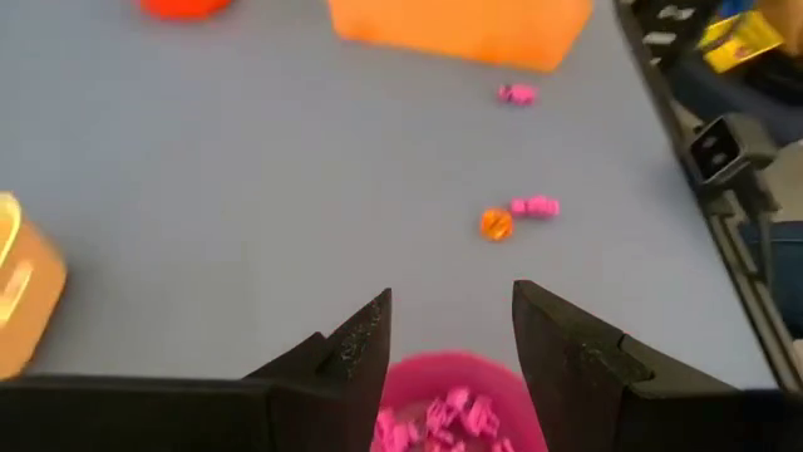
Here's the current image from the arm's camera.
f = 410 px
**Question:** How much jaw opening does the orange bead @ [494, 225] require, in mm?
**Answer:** about 23 mm

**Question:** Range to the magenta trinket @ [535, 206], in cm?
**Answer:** about 30.3 cm

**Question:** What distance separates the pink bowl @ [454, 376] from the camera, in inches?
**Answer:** about 8.5 in

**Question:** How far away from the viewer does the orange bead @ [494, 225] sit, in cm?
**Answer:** about 29.9 cm

